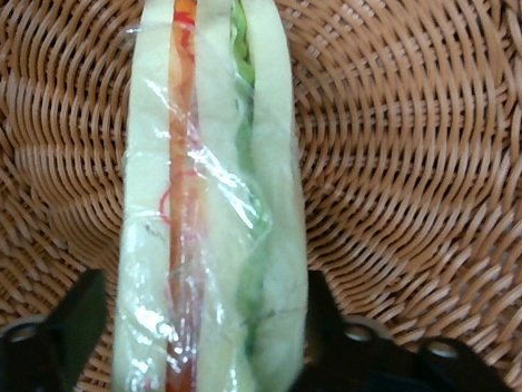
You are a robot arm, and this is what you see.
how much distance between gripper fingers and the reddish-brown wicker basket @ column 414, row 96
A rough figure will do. It's 4 in.
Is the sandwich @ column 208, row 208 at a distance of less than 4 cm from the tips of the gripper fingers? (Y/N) N
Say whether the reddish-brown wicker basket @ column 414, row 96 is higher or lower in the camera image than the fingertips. In the camera image, the reddish-brown wicker basket @ column 414, row 96 appears higher than the fingertips.
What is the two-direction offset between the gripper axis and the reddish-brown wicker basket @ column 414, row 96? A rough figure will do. Move 3 in to the right and 3 in up.
